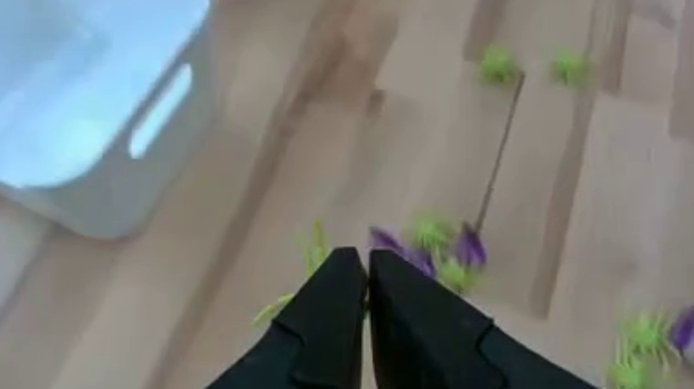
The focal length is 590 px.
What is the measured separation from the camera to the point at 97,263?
31.8 cm

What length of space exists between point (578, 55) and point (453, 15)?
0.084 metres

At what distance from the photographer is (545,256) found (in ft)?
1.050

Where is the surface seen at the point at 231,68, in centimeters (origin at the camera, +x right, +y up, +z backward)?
(-7.7, 8.3, -38.3)

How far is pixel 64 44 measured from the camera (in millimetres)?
388

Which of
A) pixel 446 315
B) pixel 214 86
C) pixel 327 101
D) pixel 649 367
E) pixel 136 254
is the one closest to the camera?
pixel 446 315

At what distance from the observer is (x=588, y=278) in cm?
31.4

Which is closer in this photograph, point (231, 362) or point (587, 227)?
point (231, 362)

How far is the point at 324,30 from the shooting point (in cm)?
39.8

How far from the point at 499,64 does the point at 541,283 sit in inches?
5.73

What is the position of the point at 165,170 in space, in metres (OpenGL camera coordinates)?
(-0.102, 0.013, -0.325)

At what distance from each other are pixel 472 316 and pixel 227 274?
0.825 ft

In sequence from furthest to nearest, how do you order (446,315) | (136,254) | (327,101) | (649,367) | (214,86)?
(327,101)
(214,86)
(136,254)
(649,367)
(446,315)

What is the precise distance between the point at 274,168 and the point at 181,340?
0.359ft

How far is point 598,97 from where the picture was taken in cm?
36.9

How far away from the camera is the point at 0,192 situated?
328 mm

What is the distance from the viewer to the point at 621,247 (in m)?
0.322

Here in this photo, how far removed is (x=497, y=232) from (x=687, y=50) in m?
0.186

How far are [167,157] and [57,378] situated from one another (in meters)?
0.125

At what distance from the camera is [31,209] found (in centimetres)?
32.9

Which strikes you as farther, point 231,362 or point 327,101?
point 327,101

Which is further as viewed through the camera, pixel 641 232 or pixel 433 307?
pixel 641 232

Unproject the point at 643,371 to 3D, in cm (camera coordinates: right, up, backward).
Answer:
(14.0, -8.4, -29.0)
